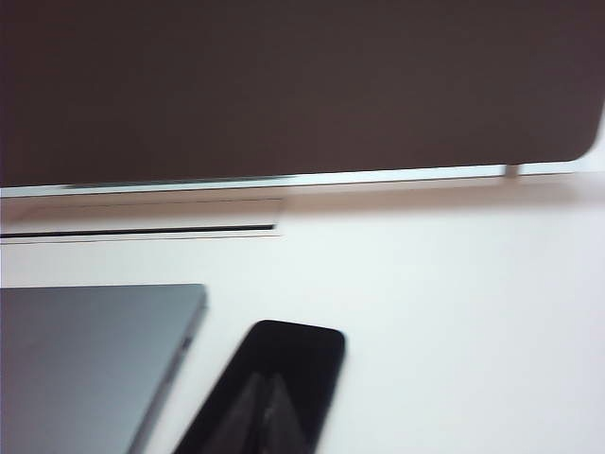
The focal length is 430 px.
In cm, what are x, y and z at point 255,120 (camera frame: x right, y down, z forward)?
(-7.1, -14.3, 58.7)

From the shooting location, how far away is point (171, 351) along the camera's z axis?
1.046ft

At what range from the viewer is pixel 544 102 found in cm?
54.7

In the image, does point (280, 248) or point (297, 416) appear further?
point (280, 248)

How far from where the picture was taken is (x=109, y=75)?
57.0 centimetres

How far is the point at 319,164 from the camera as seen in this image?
613 mm

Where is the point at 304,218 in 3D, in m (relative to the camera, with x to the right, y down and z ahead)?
(-0.004, -0.010, 0.547)

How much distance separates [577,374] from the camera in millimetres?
296

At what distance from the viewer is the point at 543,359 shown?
0.311 metres

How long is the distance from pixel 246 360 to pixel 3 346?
19.5 cm

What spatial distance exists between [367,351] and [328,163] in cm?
33.6

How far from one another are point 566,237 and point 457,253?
119 mm

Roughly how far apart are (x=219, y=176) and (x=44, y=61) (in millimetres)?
267

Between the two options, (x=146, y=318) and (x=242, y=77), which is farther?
(x=242, y=77)

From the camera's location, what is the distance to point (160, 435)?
10.99 inches

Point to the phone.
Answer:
(275, 383)

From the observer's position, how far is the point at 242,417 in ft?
0.270

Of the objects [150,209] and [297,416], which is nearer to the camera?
[297,416]
